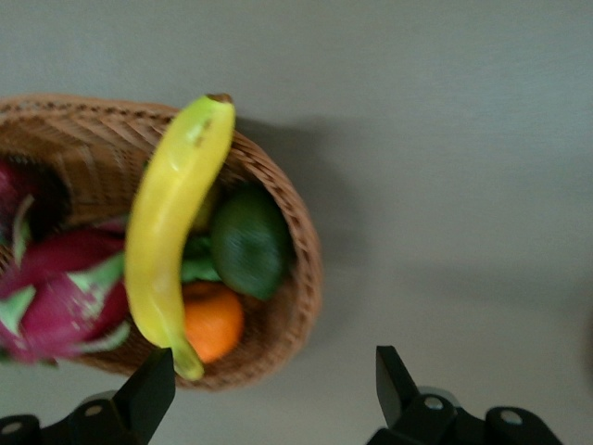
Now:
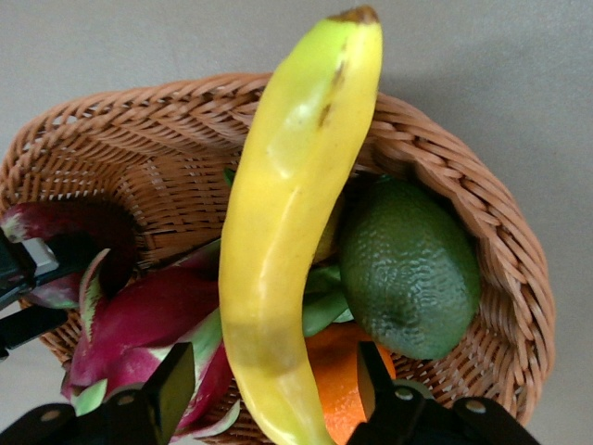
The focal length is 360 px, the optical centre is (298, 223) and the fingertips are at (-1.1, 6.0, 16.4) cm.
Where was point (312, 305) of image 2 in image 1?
[190, 260]
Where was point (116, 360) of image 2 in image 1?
[40, 282]
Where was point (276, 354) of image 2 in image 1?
[158, 279]
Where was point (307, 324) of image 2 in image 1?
[185, 271]
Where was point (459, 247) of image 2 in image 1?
[277, 229]
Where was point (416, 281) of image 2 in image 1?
[249, 244]
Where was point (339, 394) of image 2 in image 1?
[201, 319]
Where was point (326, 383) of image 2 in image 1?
[193, 312]
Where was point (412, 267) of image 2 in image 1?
[248, 236]
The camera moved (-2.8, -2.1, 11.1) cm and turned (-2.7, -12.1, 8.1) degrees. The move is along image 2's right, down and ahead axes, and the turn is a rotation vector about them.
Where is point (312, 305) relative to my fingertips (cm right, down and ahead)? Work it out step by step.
Match in image 1: (190, 260)
Lens distortion: small
Without the rotation = (190, 260) rotated by (2.7, 12.1, -8.1) degrees = (274, 251)
Shift in y = 251 - 305 = -54 px
Pixels from centre = 251 - 223 = 28 px
Depth = (focal length * move down - pixels from centre * move ahead) / shift = (360 * (-2.1) - 28 * 11.1) / (-54) = (-756 - 310.8) / (-54) = -1066.8 / (-54) = 19.8 cm
Right of the camera = (x - centre x) * depth / focal length = (312 - 298) * 19.8 / 360 = 0.8 cm
Down from the camera = (y - centre y) * depth / focal length = (305 - 223) * 19.8 / 360 = 4.5 cm
Offset = (right, down, depth) - fingertips = (0.8, 4.5, 19.8) - (-1.1, 6.0, 16.4) = (1.9, -1.5, 3.4) cm
Would closing now pinch that exact spot? no
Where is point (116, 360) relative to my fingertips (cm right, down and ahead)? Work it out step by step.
Match in image 1: (40, 282)
Lens distortion: small
Without the rotation = (40, 282) rotated by (2.7, 12.1, -8.1) degrees = (151, 286)
Shift in y = 286 - 360 = -74 px
Pixels from centre = 286 - 223 = 63 px
Depth = (focal length * move down - pixels from centre * move ahead) / shift = (360 * (-2.1) - 63 * 11.1) / (-74) = (-756 - 699.3) / (-74) = -1455.3 / (-74) = 19.7 cm
Right of the camera = (x - centre x) * depth / focal length = (116 - 298) * 19.7 / 360 = -10.0 cm
Down from the camera = (y - centre y) * depth / focal length = (360 - 223) * 19.7 / 360 = 7.5 cm
Offset = (right, down, depth) - fingertips = (-10.0, 7.5, 19.7) - (-1.1, 6.0, 16.4) = (-8.9, 1.5, 3.3) cm
Would closing now pinch that exact spot? no
